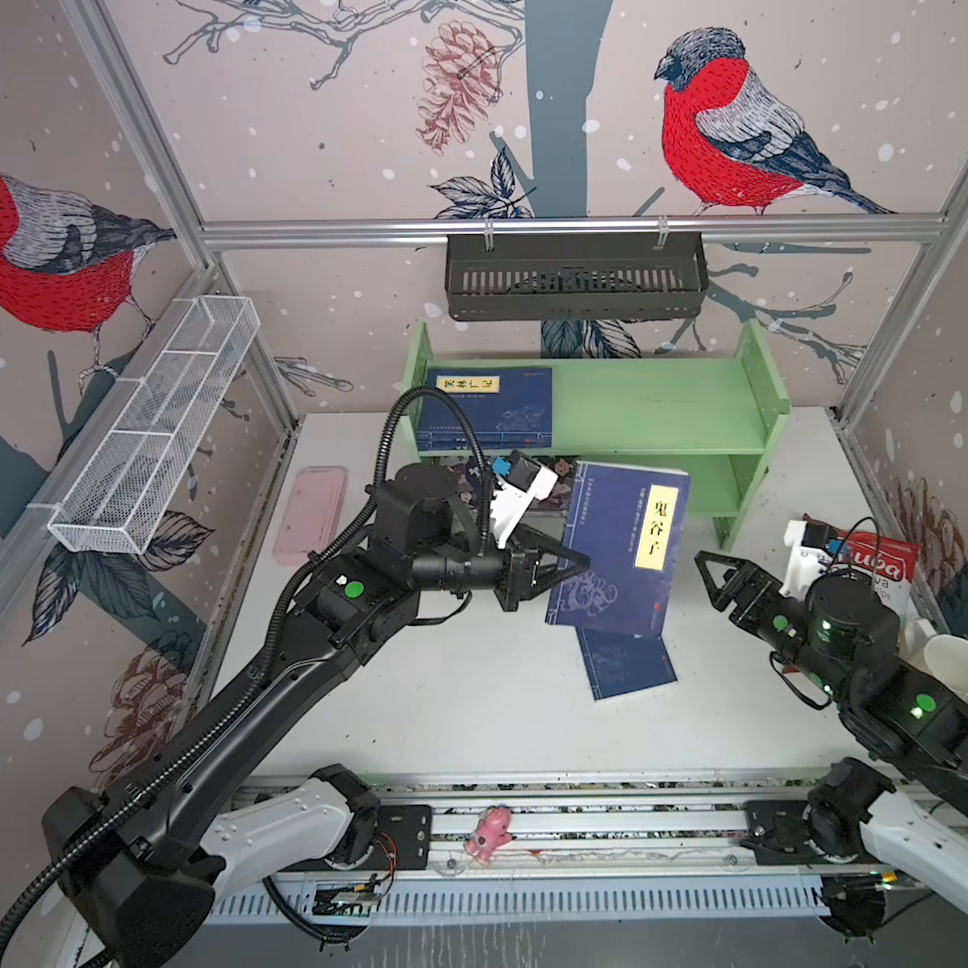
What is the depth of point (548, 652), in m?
0.906
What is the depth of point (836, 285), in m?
1.048
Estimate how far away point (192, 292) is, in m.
0.918
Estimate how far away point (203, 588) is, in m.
0.991
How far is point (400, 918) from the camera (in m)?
0.701
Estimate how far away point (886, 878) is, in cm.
71.0
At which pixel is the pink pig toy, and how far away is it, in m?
(494, 832), 0.733 m
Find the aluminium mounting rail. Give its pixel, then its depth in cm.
(680, 828), 76.2 cm
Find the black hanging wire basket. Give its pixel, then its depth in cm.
(492, 277), 94.9 cm
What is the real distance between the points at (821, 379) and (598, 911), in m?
1.006
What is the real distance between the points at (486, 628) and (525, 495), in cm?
42.7
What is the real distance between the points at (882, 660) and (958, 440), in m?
0.566
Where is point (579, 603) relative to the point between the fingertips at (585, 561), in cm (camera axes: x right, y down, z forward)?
-0.6, 4.6, 0.5
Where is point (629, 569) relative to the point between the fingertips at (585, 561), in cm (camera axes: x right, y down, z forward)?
4.8, 0.9, 0.4
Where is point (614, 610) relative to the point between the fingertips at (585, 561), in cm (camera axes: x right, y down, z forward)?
3.3, 5.4, 1.0
